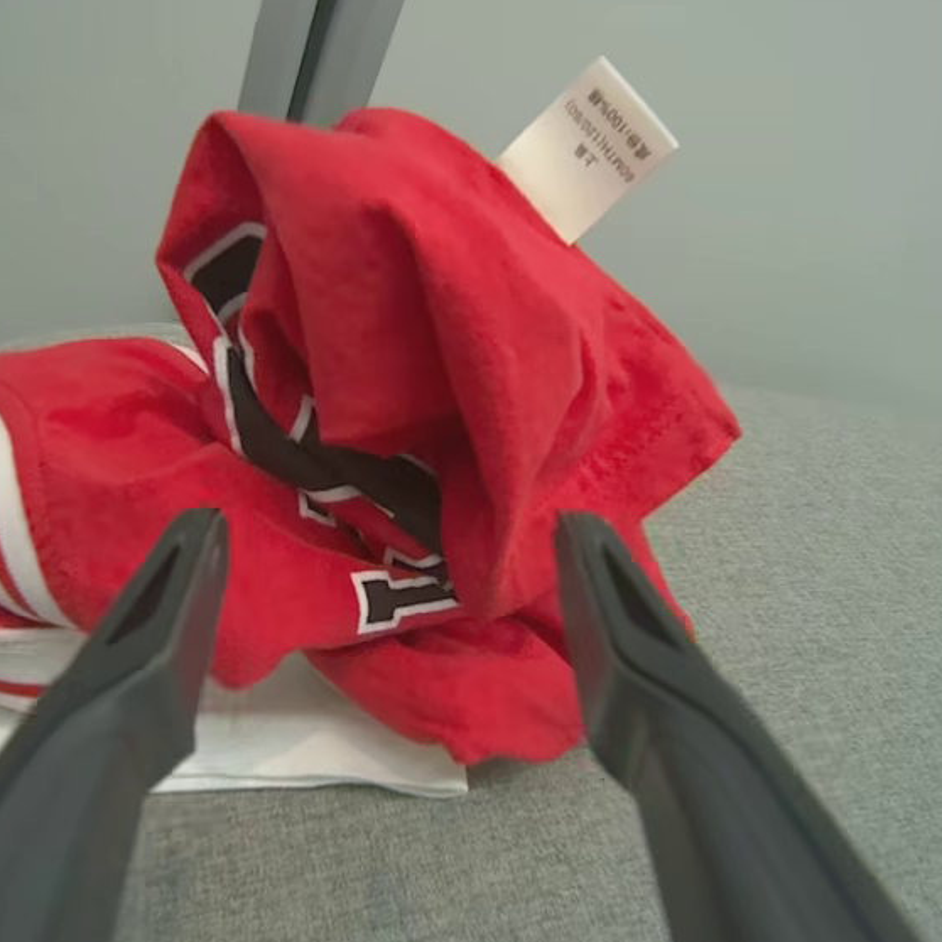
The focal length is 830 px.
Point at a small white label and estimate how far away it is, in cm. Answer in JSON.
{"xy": [588, 149], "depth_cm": 17.4}
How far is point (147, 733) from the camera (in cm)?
8.4
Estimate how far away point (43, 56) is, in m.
0.473
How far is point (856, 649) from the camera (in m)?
0.270
